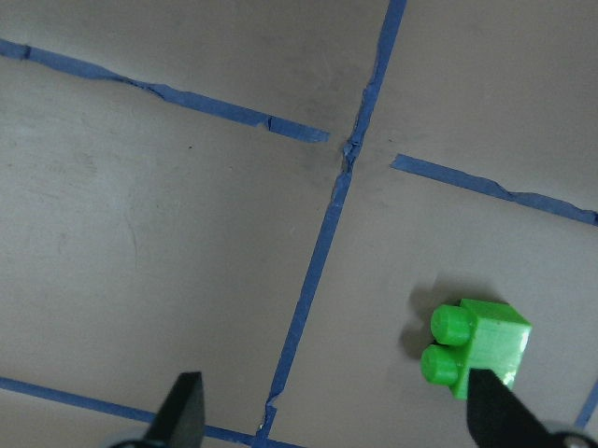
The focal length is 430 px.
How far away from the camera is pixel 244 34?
26.9cm

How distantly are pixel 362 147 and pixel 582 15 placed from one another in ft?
0.516

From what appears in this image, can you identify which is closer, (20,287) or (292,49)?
(292,49)

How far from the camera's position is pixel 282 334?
0.321m

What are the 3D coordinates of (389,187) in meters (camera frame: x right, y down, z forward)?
(0.059, -0.025, 0.292)

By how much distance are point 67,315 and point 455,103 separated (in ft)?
1.010

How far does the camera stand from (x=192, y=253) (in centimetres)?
30.5

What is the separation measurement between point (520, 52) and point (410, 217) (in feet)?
0.405

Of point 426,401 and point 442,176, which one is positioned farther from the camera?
point 426,401

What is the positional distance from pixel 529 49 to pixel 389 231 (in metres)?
0.145

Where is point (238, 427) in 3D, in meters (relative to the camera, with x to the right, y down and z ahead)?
(-0.049, 0.161, 0.342)

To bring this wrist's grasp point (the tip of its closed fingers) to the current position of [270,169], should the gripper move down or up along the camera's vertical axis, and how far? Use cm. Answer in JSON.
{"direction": "up", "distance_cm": 9.4}

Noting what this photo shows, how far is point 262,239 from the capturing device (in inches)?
11.92

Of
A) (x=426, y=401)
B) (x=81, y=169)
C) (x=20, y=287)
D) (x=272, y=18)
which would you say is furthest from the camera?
(x=426, y=401)

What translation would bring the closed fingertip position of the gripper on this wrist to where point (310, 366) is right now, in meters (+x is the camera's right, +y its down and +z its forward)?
(-0.004, 0.050, 0.167)

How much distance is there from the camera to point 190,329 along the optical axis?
0.320m

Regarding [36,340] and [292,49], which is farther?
[36,340]

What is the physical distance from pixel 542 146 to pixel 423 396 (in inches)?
7.91

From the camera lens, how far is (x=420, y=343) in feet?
1.057

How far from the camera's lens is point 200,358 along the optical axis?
12.85 inches

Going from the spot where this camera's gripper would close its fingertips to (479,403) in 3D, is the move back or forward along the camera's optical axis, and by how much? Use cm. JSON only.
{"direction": "back", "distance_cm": 2.5}

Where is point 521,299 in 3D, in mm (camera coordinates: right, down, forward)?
(159, 54, 313)

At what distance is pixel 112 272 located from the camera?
1.011ft

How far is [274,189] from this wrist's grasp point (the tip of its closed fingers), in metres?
0.159

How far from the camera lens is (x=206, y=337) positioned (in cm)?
32.2

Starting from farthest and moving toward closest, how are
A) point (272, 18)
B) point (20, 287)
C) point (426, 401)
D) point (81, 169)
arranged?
point (426, 401) → point (20, 287) → point (81, 169) → point (272, 18)

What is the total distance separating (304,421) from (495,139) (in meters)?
0.251
